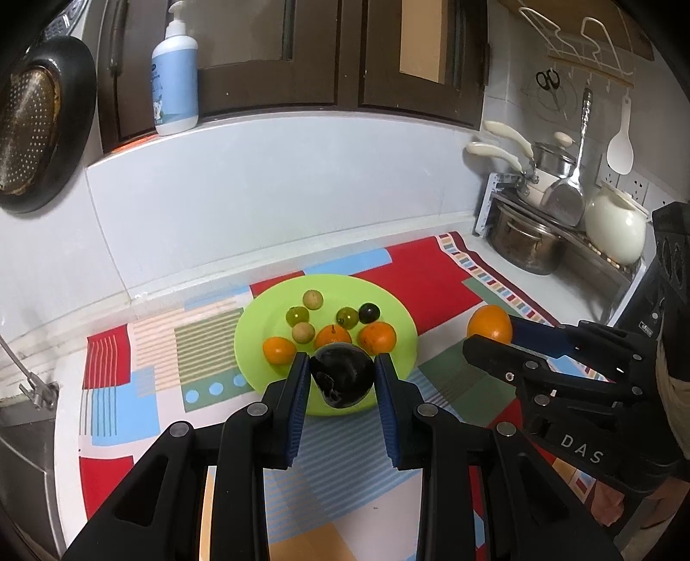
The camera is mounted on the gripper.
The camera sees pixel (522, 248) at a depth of 18 inches.
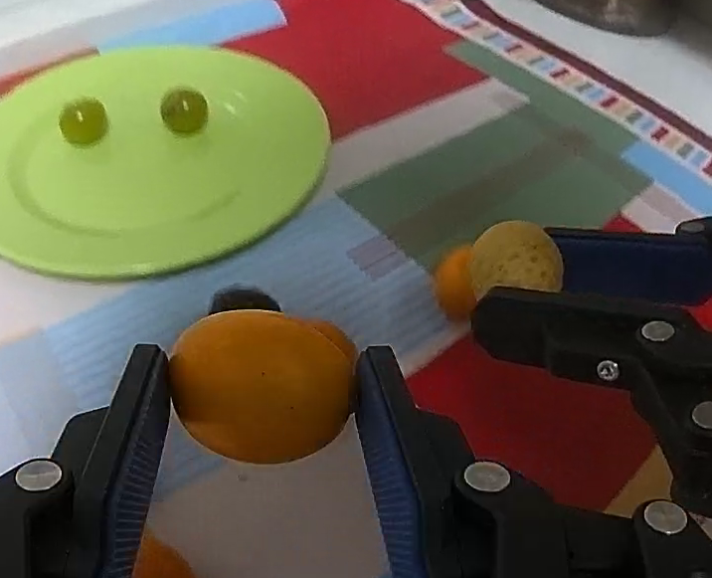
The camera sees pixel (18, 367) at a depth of 9 inches.
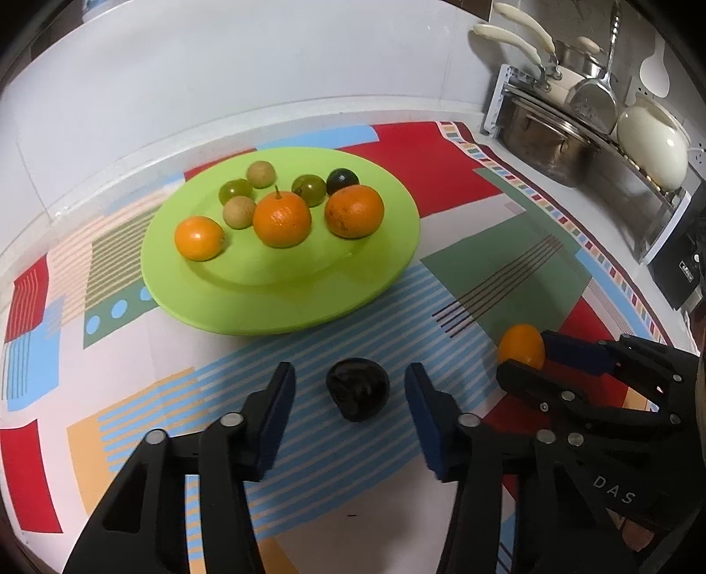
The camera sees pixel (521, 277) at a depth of 8 inches.
